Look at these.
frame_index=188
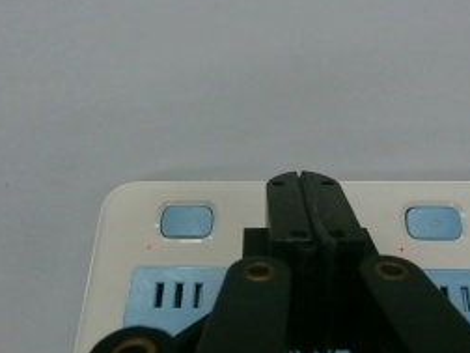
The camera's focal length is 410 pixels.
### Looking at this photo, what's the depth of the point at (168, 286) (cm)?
13.3 centimeters

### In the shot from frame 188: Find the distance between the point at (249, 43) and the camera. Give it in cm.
21.0 centimeters

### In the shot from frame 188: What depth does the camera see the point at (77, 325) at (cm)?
16.1 centimeters

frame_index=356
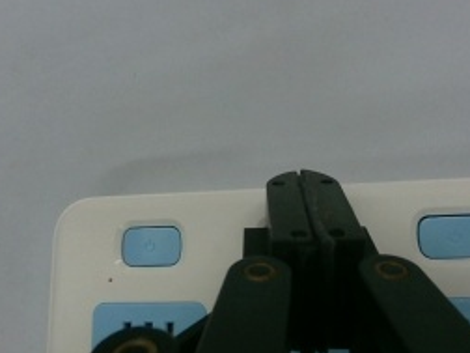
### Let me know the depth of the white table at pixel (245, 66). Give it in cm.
15.6 centimeters

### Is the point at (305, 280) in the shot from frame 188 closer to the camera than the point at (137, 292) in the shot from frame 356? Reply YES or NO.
YES

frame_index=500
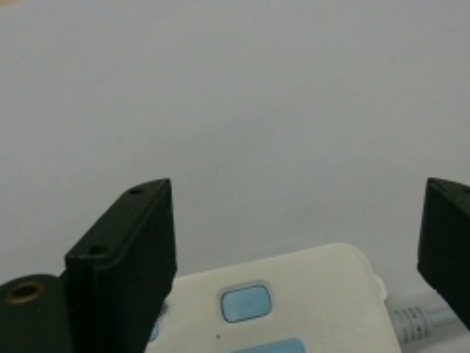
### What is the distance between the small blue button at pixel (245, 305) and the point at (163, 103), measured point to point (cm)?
13.6 centimeters

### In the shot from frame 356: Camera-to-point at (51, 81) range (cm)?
17.2 centimeters

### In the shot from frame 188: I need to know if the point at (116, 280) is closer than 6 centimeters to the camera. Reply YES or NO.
NO

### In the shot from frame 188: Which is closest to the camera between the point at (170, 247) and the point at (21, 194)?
The point at (170, 247)

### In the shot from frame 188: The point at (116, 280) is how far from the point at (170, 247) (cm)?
2.0 centimeters

